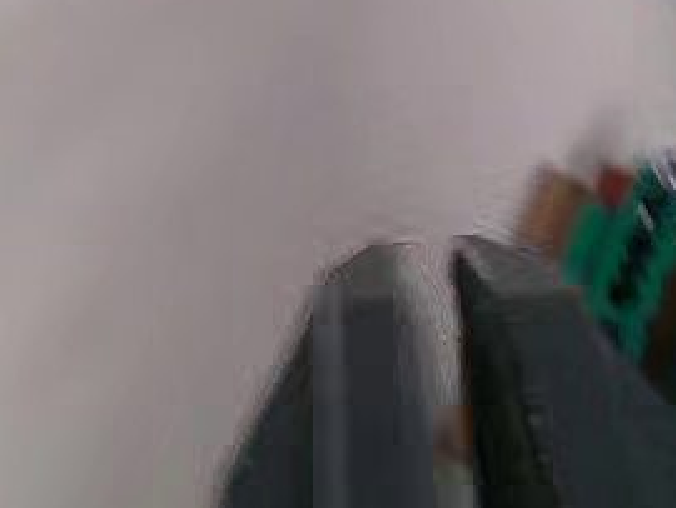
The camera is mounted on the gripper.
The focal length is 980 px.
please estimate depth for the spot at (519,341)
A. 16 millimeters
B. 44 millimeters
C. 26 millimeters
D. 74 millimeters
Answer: D
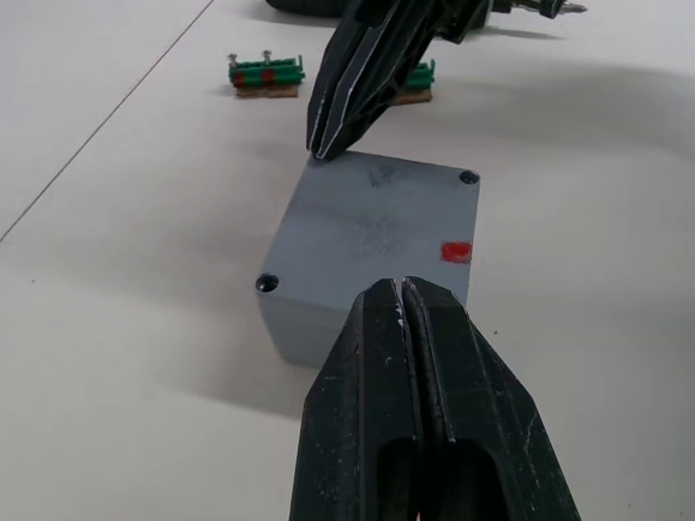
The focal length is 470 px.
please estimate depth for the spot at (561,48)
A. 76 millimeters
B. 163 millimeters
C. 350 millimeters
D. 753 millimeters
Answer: C
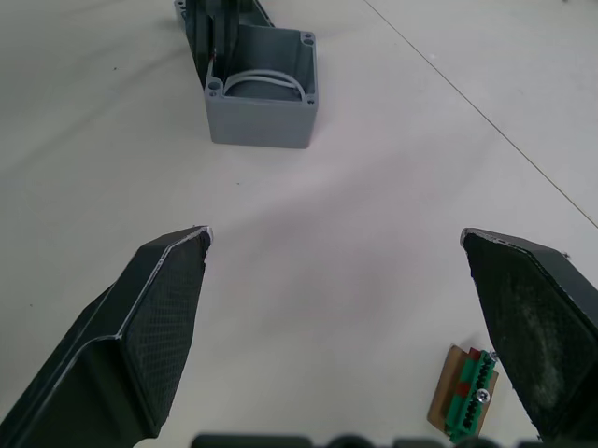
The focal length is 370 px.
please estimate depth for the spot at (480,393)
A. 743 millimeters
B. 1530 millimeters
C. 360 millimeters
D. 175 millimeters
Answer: D
